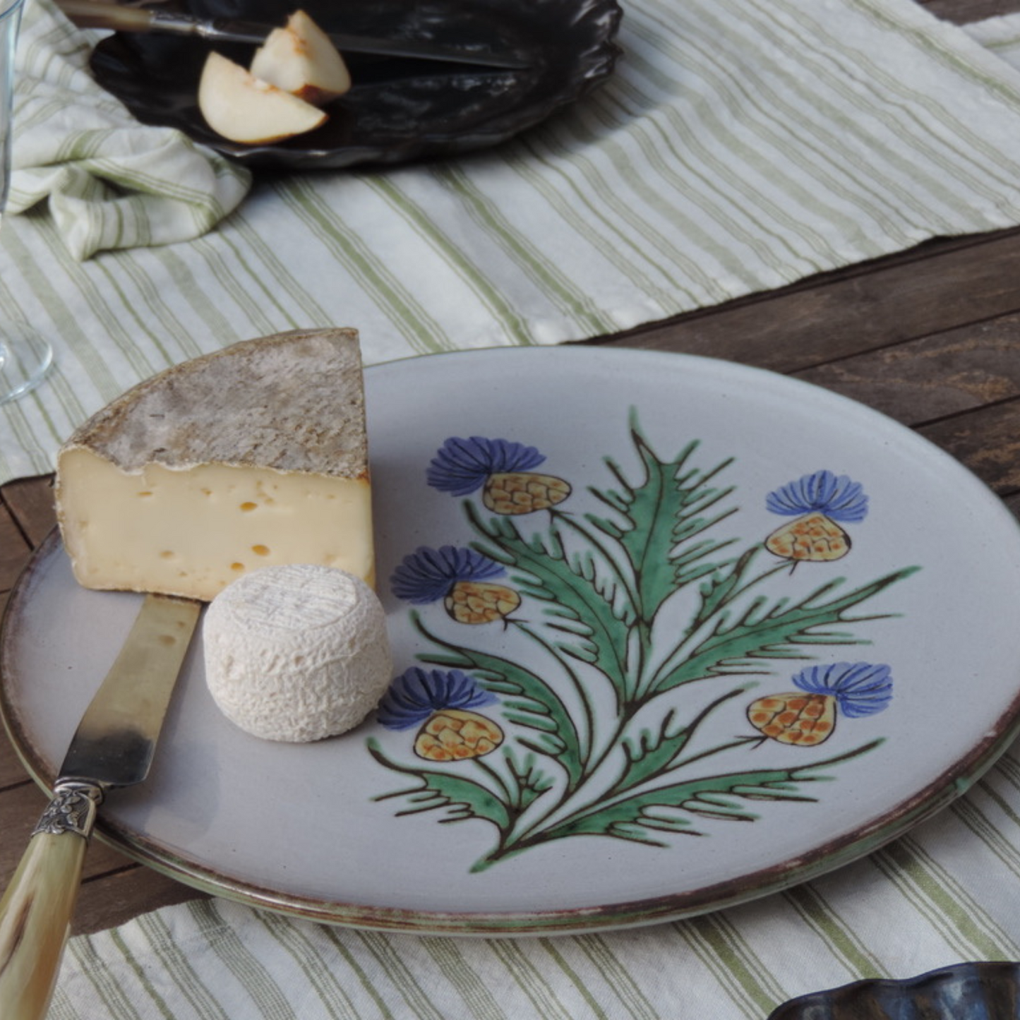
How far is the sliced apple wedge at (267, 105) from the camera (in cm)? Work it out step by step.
Edge pixels: (204, 64), (319, 126)
True size ≈ 6.1 cm
Size in the image = √((319 − 204)² + (126 − 64)²) = 131 px
Focal length ≈ 3240 px
Depth = focal length × true size ÷ size in the image = 3240 × 6.1 ÷ 131 = 150.9 cm
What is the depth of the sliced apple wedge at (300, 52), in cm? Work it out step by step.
Edge pixels: (273, 30), (337, 97)
True size ≈ 4.4 cm
Size in the image = √((337 − 273)² + (97 − 30)²) = 93 px
Depth = focal length × true size ÷ size in the image = 3240 × 4.4 ÷ 93 = 153.3 cm
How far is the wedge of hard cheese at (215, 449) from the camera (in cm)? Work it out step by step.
Edge pixels: (55, 473), (369, 473)
True size ≈ 11.4 cm
Size in the image = 369 − 55 = 314 px
Depth = focal length × true size ÷ size in the image = 3240 × 11.4 ÷ 314 = 117.6 cm
